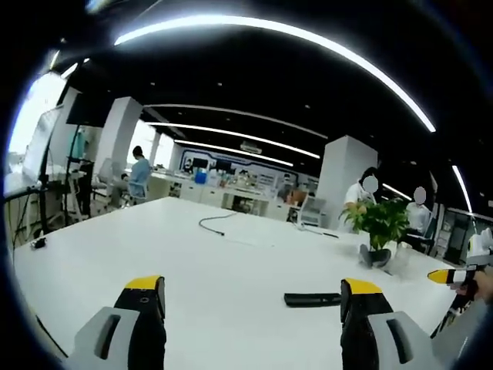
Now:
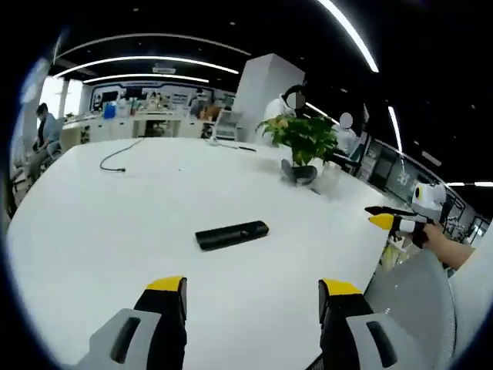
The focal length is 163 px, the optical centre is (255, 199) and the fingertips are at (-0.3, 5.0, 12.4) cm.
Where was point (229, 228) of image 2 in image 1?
[312, 295]
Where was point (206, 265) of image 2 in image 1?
[291, 320]
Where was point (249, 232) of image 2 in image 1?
[328, 300]
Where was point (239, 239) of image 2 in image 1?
[319, 303]
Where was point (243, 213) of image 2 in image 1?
[325, 285]
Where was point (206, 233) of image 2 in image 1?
[293, 295]
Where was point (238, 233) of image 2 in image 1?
[319, 299]
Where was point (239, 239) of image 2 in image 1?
[320, 304]
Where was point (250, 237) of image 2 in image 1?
[329, 303]
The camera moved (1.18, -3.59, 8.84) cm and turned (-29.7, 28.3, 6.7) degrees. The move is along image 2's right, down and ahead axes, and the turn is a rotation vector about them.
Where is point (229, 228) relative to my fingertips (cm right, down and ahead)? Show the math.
Same point in image 1: (312, 295)
Lens distortion: too large to triangulate
Depth ≈ 30.9 cm
Right of the camera ≈ -5.1 cm
Down from the camera ≈ 5.5 cm
Offset = (right, down, depth) − fingertips = (-5.1, 5.5, 30.9) − (-0.3, 5.0, 12.4) = (-4.8, 0.5, 18.5) cm
Would closing now pinch that exact spot? no
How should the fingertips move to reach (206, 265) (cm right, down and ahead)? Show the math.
Same point in image 1: (291, 320)
Lens distortion: too large to triangulate
Depth ≈ 23.4 cm
Right of the camera ≈ -7.7 cm
Down from the camera ≈ 10.3 cm
Offset = (right, down, depth) − fingertips = (-7.7, 10.3, 23.4) − (-0.3, 5.0, 12.4) = (-7.4, 5.3, 11.0) cm
Would closing now pinch that exact spot? no
